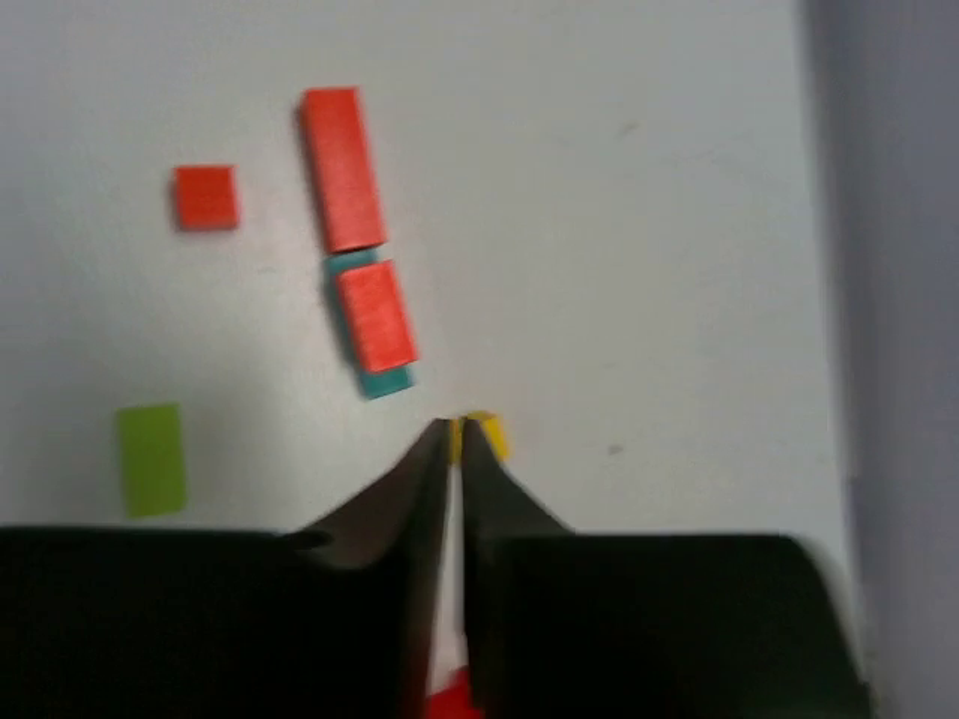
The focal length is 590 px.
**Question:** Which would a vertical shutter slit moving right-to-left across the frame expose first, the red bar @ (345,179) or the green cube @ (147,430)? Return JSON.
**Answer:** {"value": "the red bar"}

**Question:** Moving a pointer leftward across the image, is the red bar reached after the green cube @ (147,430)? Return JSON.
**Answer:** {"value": "no"}

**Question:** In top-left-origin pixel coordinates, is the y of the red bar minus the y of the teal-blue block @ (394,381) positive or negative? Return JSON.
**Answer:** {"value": "negative"}

